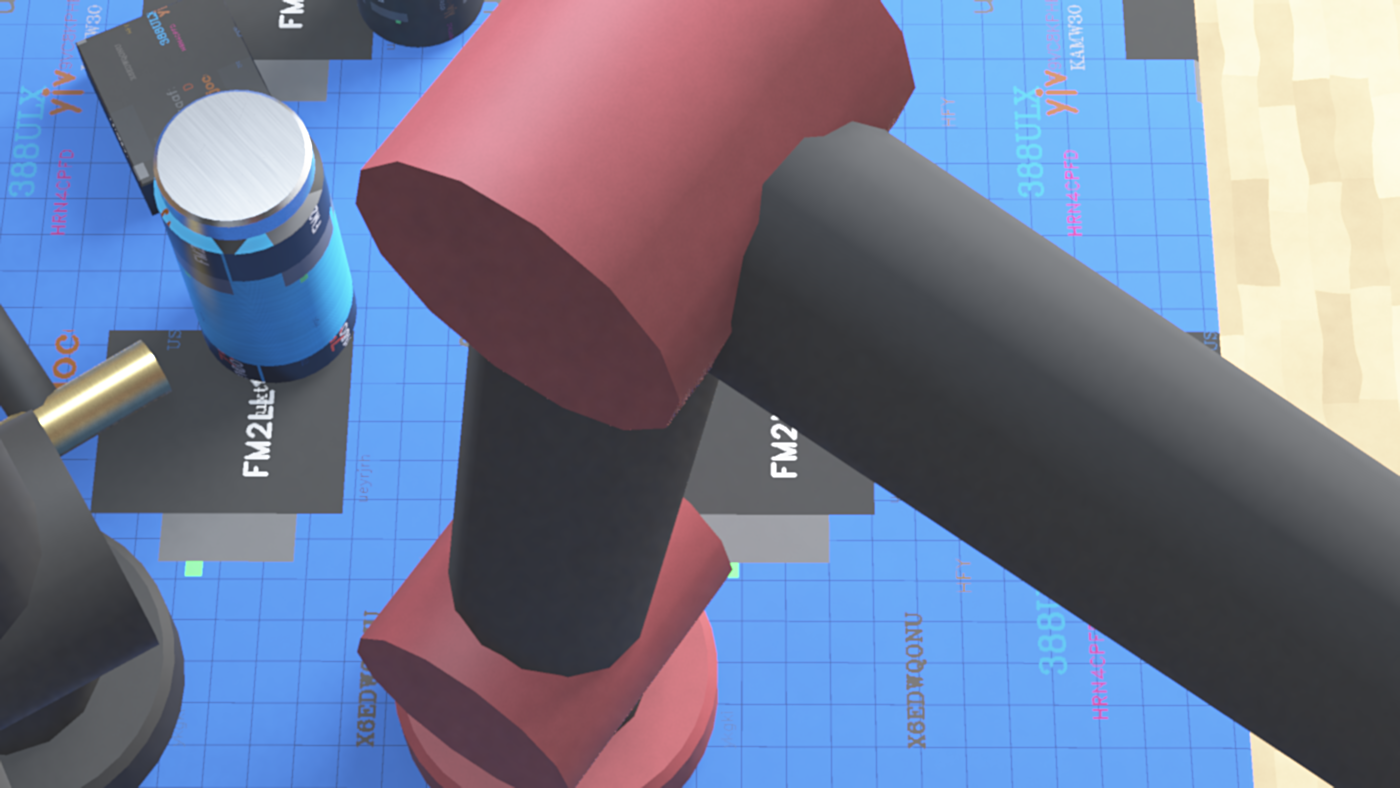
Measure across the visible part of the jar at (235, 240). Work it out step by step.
Physical size: about 6.9 cm
Opposite edges: (175, 256), (335, 216)
Size in the image = sqrt((335 - 175)^2 + (256 - 216)^2) = 165 px
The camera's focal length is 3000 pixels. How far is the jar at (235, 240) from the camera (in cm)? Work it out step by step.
Distance from the camera = focal length * physical size / size in the image = 3000 * 6.9 / 165 = 125.5 cm
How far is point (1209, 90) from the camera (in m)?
2.380
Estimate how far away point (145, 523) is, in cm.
133.5
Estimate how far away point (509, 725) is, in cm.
114.8
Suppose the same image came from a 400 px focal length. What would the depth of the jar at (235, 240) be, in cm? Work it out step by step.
Distance from the camera = focal length * physical size / size in the image = 400 * 6.9 / 165 = 16.7 cm
